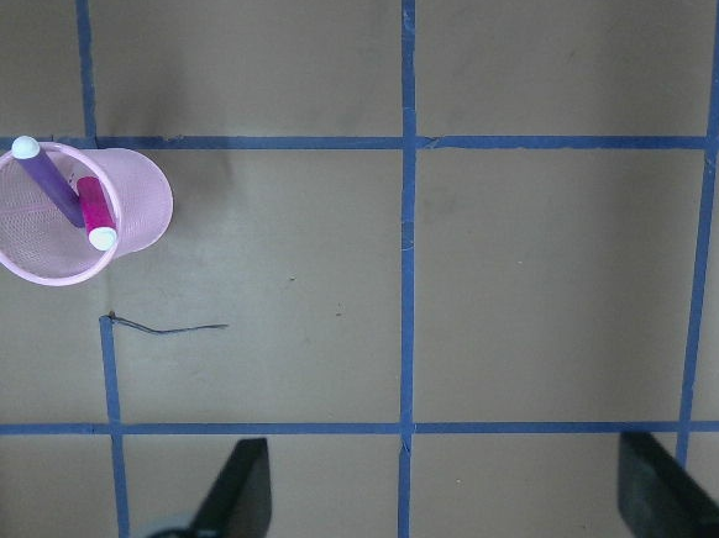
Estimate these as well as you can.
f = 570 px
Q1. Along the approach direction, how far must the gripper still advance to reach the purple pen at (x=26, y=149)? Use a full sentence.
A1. The remaining forward travel before the fingers are even with the purple pen at (x=26, y=149) is 0.184 m.

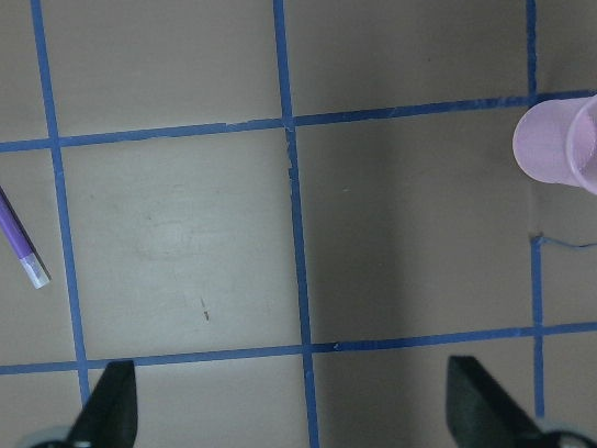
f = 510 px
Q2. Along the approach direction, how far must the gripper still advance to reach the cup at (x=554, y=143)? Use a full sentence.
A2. The remaining forward travel before the fingers are even with the cup at (x=554, y=143) is 0.280 m.

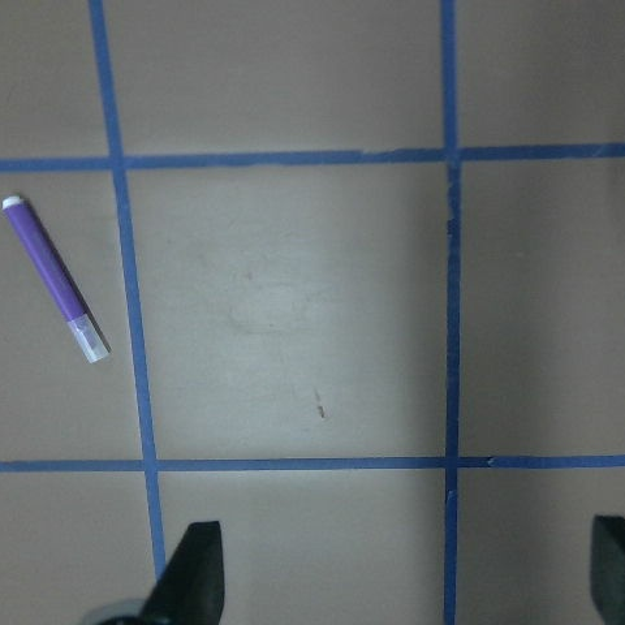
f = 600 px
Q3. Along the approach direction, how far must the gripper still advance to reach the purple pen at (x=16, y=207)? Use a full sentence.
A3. The remaining forward travel before the fingers are even with the purple pen at (x=16, y=207) is 0.288 m.

